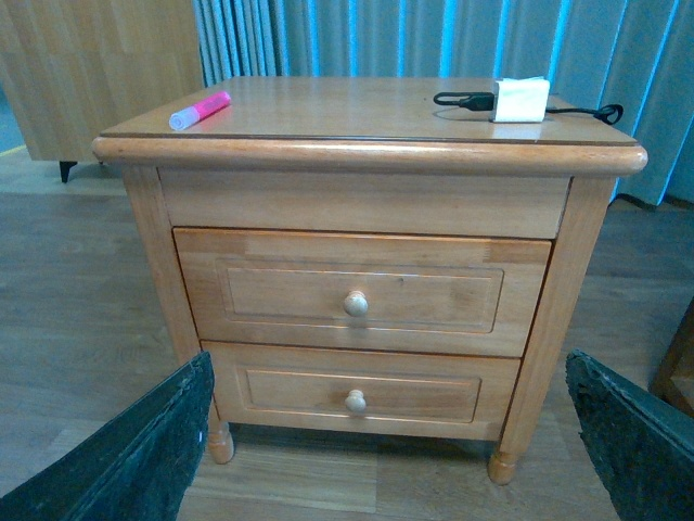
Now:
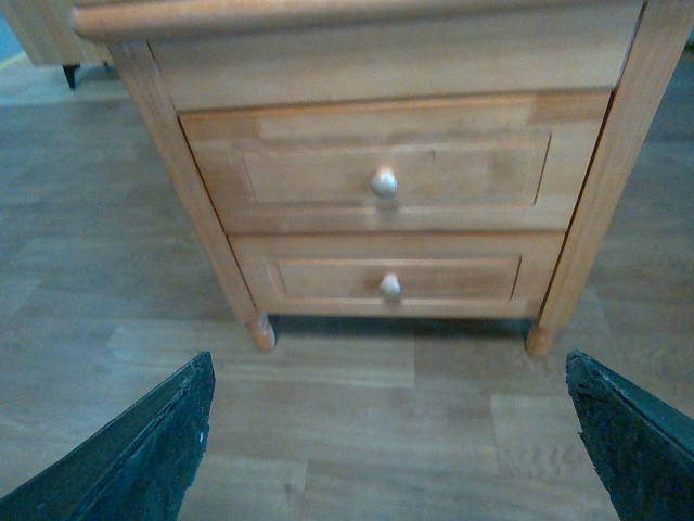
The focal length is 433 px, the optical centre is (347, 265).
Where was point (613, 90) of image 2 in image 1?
[553, 240]
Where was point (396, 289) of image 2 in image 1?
[361, 404]
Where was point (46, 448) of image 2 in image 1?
out of view
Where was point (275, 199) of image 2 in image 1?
[253, 310]
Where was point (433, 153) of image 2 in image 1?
[401, 280]
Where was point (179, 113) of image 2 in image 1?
[174, 227]
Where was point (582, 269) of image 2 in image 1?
[538, 395]
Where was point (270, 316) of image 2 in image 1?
[232, 425]
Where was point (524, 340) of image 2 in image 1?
[486, 464]
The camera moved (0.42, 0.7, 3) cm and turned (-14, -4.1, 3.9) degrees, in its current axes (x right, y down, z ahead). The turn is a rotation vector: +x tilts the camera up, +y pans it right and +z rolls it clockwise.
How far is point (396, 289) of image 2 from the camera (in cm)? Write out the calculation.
Same point in image 1: (361, 404)
Lens distortion: small
With the camera's turn undone = (361, 404) rotated by (14, 4.1, -3.9) degrees = (396, 292)
Shift in y = 292 - 289 = 3 px, too small to triangulate
Estimated depth: about 51.4 cm
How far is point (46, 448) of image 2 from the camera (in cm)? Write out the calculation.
Same point in image 1: out of view, so can't triangulate
Estimated depth: about 61.1 cm
